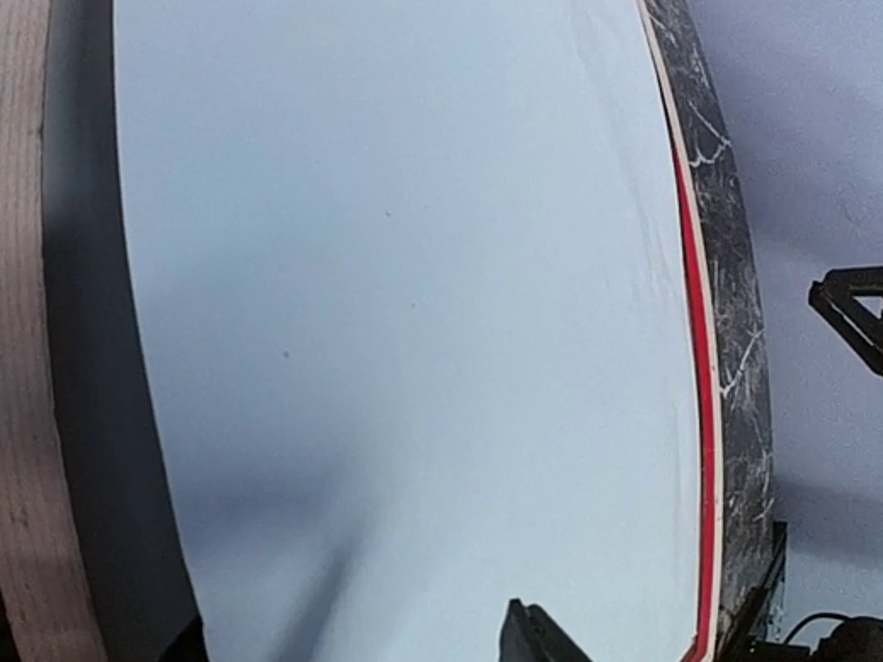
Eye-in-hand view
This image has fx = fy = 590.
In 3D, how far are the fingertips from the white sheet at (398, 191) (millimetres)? 115 mm
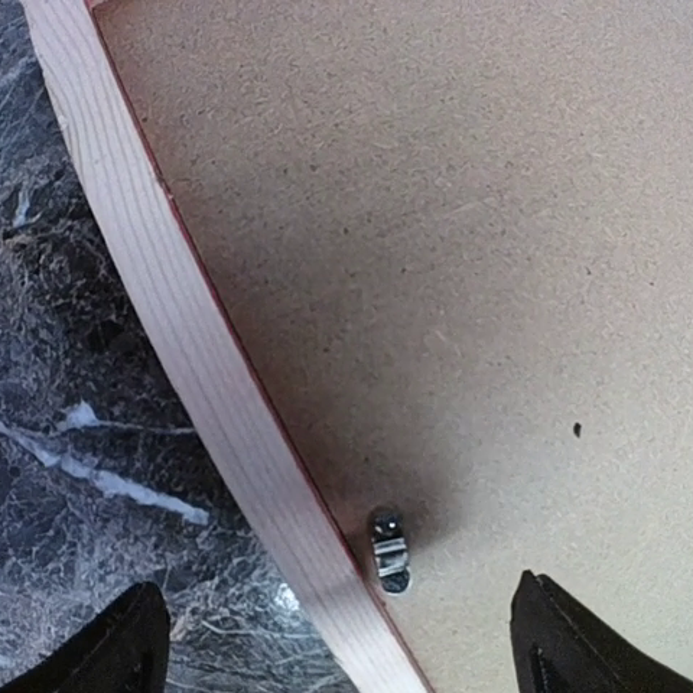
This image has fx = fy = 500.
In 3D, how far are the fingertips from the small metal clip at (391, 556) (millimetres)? 23 mm
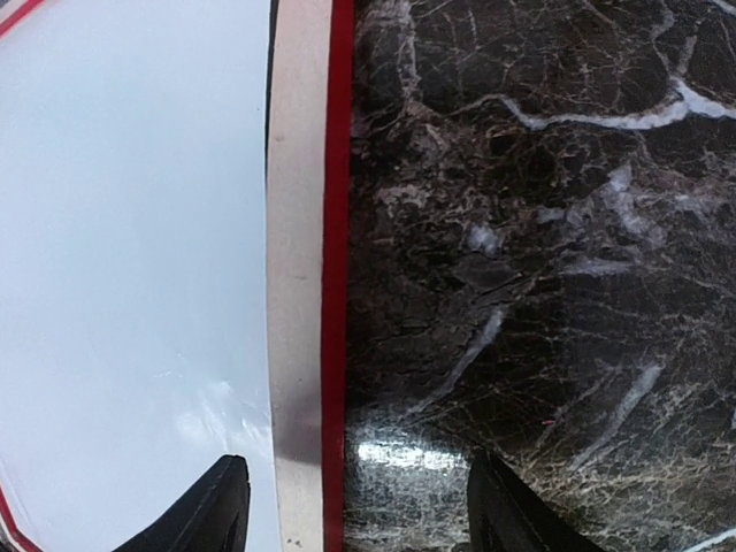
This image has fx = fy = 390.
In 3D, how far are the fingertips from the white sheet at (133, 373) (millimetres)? 107 mm
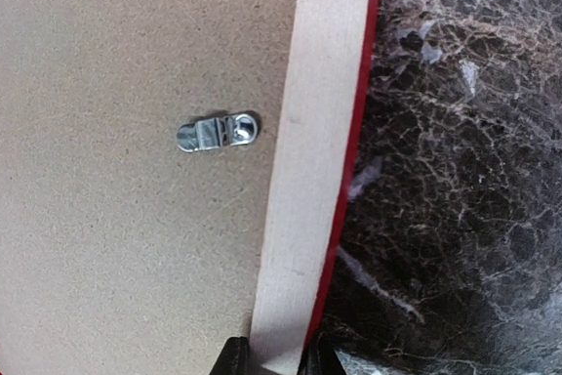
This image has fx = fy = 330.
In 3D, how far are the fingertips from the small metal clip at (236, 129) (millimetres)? 67 mm
